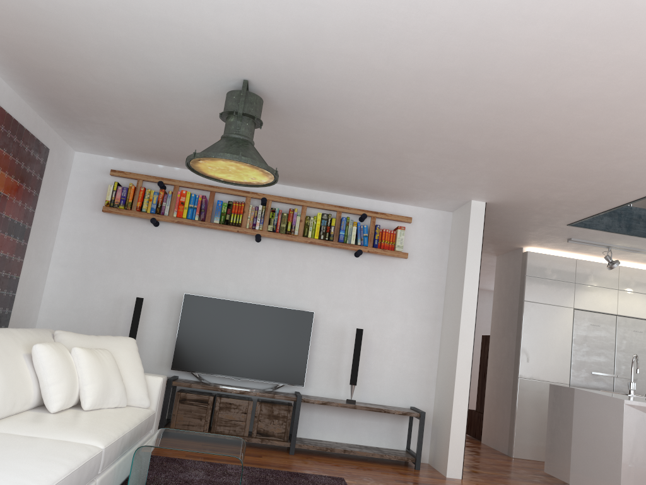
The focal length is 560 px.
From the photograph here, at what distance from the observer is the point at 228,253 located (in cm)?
552

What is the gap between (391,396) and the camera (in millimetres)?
5460

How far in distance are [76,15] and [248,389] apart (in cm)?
332

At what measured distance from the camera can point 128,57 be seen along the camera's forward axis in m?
3.37

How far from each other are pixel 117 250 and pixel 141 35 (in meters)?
2.80

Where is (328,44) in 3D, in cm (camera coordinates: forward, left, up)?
(291, -3, 103)

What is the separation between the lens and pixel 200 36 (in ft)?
9.85

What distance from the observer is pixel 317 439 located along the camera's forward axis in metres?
5.32

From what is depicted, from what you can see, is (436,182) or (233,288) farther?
(233,288)

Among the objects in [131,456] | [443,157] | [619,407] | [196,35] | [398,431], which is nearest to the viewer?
[196,35]

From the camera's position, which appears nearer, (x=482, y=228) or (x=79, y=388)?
(x=79, y=388)

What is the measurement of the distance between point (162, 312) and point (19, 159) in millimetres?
1849

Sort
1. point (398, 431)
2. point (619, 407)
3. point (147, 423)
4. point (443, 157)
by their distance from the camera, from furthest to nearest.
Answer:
point (398, 431)
point (619, 407)
point (443, 157)
point (147, 423)

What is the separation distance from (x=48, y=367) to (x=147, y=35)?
1.91 metres

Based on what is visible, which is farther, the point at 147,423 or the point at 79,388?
the point at 147,423

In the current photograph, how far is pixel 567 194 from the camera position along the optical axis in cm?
475

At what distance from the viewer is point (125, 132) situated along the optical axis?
474 centimetres

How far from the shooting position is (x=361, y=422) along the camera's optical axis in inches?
212

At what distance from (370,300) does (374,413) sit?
3.60 feet

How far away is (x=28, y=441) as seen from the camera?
2388mm

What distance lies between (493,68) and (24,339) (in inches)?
119

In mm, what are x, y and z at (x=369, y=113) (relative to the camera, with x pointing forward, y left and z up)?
(3680, -309, 849)

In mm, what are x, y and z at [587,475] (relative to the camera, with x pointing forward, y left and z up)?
(4911, -2323, -2046)
